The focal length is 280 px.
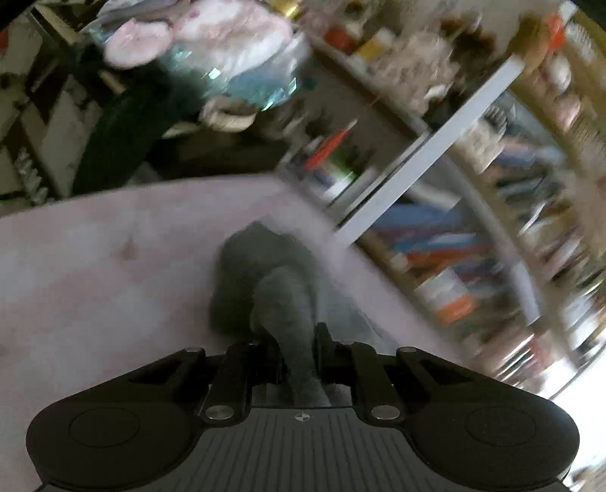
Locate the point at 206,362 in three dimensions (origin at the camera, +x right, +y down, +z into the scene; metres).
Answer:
(-0.033, 0.034, 0.088)

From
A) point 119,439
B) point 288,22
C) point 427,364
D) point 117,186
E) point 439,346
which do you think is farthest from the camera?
point 439,346

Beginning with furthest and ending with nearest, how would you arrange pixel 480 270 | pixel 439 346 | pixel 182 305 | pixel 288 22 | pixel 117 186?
pixel 480 270 → pixel 439 346 → pixel 288 22 → pixel 117 186 → pixel 182 305

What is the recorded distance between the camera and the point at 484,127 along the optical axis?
1.544 ft

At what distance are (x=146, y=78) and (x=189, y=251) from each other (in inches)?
10.05

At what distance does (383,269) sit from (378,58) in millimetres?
488

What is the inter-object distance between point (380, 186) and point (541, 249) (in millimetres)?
511

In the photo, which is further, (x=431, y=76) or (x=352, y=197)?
(x=352, y=197)

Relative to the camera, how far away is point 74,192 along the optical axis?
0.891 ft

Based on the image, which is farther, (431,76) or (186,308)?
(431,76)

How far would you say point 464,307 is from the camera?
0.614 metres

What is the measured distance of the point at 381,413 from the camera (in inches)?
2.29

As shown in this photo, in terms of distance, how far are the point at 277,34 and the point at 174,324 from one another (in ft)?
1.403

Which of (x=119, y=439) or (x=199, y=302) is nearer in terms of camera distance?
(x=119, y=439)

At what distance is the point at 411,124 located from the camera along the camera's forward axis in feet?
1.882

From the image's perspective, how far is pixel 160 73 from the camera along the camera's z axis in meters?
0.258

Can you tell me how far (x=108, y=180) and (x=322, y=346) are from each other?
31.7 cm

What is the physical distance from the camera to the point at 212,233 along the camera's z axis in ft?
0.771

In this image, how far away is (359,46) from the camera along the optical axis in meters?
0.509

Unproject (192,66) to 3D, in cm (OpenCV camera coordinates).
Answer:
(-13.7, -24.1, 27.0)

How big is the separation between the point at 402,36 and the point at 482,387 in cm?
66.8

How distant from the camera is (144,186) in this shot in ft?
0.668

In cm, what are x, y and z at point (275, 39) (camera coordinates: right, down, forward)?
(-4.3, -33.7, 33.3)
